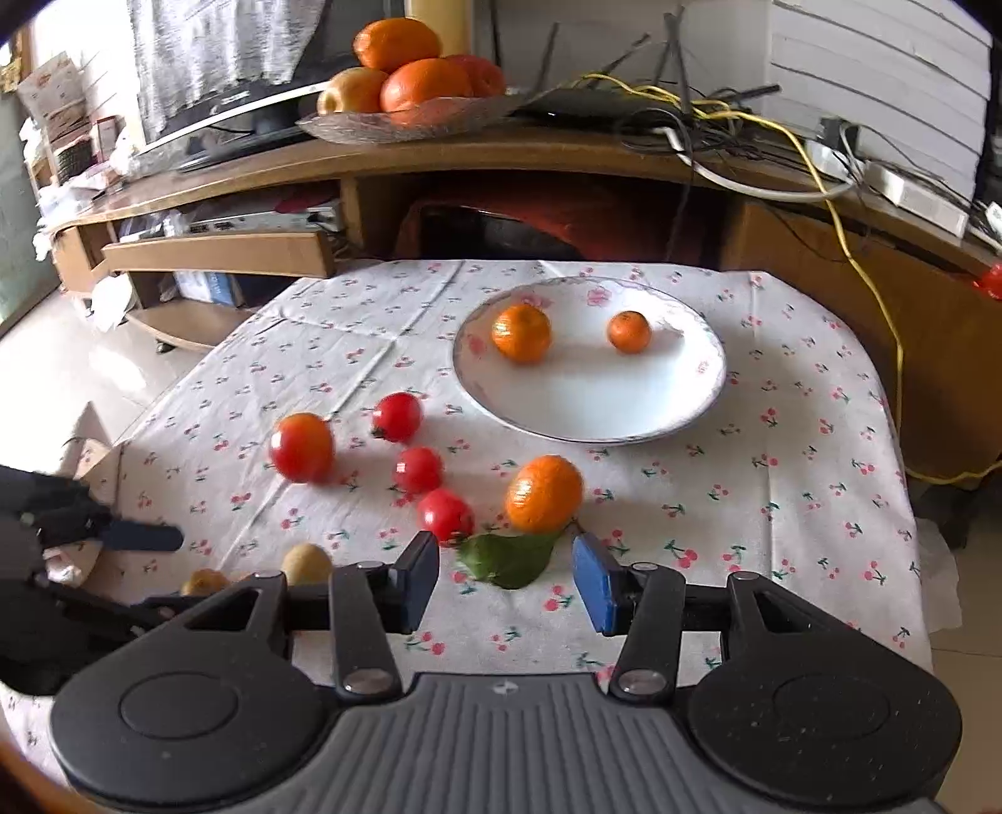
**Question:** The left gripper takes the glossy red tomato at (419, 464) and the right gripper takes the white plate at (586, 394), both held across their width. Which gripper is closed further, left arm or right arm?
**Answer:** left arm

**Question:** If pixel size alone were used to judge real size, would that method overestimate or underestimate the red apple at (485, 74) relative to the glossy red tomato at (419, 464)?
**Answer:** underestimate

**Question:** If a second camera were placed far out along the first camera's view direction, facing back at it, which object would it see as closer, the glossy red tomato at (419, 464) or the red apple?
**Answer:** the red apple

**Question:** If a slot were just wide enough for the white plate at (586, 394) to pass through, could the glossy red tomato at (419, 464) pass through it too?
**Answer:** yes

**Question:** Were the photo printed and hung upside down on a wall, which of the glossy red tomato at (419, 464) or the red apple would be seen nearer the floor?
**Answer:** the red apple

